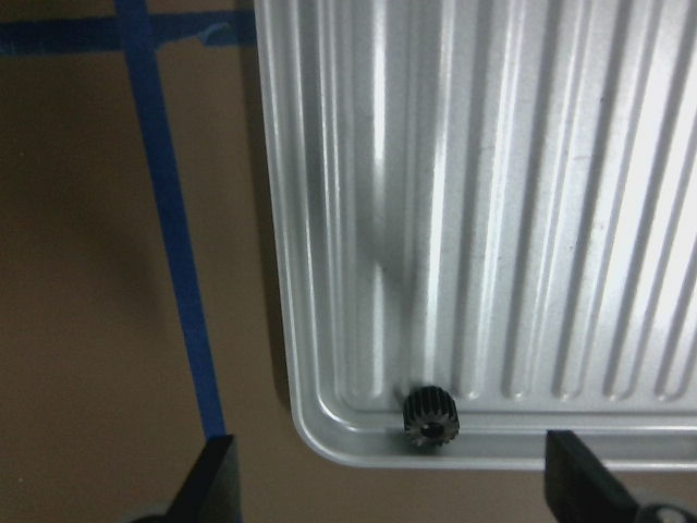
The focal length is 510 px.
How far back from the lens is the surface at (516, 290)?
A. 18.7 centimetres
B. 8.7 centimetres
A.
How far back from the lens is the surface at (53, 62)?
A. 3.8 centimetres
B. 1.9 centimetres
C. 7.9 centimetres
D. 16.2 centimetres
D.
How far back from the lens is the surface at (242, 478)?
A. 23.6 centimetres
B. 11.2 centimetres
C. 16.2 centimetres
A.
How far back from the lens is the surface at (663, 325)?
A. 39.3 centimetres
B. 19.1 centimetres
B.
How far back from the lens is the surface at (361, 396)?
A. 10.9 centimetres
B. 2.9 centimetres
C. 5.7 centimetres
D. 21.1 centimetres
D.
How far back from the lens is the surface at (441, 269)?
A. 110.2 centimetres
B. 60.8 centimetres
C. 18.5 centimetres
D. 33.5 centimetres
C.
